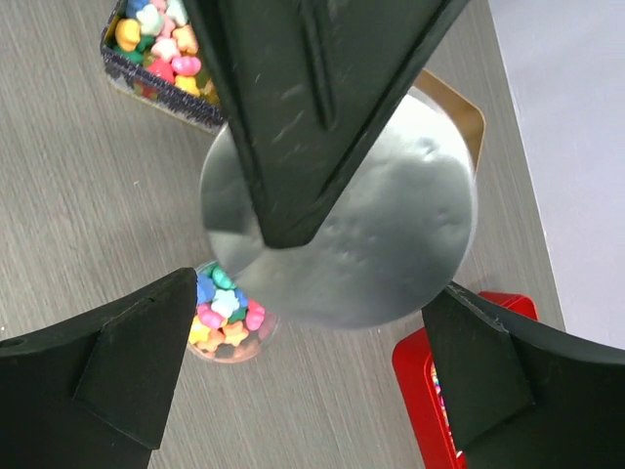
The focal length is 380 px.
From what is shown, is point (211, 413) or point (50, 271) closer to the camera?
point (50, 271)

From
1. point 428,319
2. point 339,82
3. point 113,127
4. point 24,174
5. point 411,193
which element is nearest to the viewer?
point 339,82

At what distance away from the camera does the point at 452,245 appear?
0.11 m

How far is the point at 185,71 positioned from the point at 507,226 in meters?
0.45

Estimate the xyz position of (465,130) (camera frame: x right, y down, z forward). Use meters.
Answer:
(0.183, -0.125, 0.460)

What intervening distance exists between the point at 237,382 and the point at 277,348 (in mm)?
48

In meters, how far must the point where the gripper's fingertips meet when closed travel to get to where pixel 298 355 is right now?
0.25

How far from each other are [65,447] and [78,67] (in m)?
0.33

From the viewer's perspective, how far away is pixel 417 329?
44.9 cm

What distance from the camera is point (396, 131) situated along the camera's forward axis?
97 millimetres

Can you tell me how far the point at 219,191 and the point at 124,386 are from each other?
0.06 metres

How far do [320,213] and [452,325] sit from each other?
2.11 inches

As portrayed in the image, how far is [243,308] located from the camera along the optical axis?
0.33m

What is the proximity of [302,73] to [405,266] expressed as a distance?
61 mm

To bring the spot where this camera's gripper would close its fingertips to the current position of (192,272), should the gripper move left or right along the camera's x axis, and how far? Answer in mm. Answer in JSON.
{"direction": "left", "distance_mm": 43}

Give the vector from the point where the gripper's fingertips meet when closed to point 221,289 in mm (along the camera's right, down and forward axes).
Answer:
(-72, 27, 159)

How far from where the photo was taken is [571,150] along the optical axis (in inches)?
20.02

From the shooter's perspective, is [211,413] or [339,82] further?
[211,413]

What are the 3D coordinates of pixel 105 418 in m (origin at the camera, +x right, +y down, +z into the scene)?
(-0.047, 0.041, 0.085)

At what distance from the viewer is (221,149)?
0.11 metres

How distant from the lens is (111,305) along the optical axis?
10.2cm

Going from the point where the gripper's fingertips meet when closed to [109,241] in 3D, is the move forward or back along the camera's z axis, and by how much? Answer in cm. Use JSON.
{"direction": "forward", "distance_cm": 16.1}

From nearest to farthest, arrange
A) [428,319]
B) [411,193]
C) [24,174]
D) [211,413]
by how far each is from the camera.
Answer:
[411,193], [428,319], [24,174], [211,413]

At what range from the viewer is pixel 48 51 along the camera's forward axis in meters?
0.30

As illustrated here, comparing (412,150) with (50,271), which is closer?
(412,150)

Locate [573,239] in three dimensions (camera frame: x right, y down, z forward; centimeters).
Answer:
(37.0, 0.8, 53.9)

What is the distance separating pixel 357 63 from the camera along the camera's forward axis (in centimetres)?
7.8
